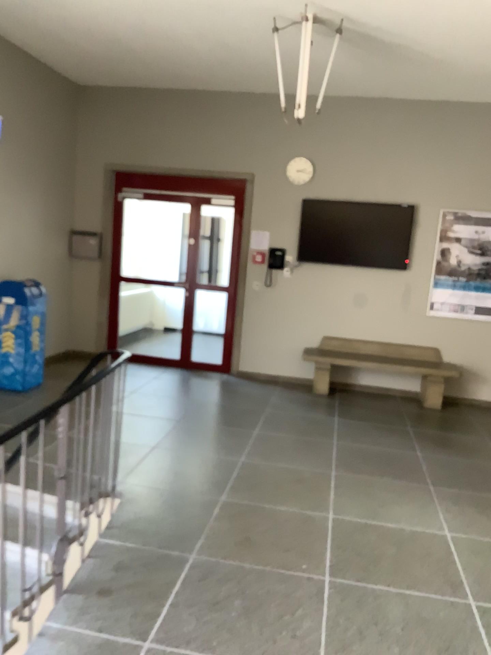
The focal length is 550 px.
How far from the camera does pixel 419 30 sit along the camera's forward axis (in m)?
4.26

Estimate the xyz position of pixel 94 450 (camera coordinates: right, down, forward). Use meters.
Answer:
(-0.76, 0.66, 2.81)

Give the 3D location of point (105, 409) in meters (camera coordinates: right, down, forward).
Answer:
(-0.72, 0.46, 2.83)

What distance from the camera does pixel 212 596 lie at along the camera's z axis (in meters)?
2.53

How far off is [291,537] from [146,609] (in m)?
0.97

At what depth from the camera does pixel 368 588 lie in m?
2.68

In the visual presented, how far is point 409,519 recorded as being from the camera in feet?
11.2

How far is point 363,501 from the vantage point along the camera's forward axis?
3590 mm

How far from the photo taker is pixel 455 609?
8.46 feet

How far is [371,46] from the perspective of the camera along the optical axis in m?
4.69

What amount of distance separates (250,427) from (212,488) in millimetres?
1320

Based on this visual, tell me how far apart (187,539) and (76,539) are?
1.96 feet

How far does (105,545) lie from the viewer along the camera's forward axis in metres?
2.87

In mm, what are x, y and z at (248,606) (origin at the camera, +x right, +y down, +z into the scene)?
(16, 1281, 2475)

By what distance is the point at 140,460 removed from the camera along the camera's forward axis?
13.0 feet
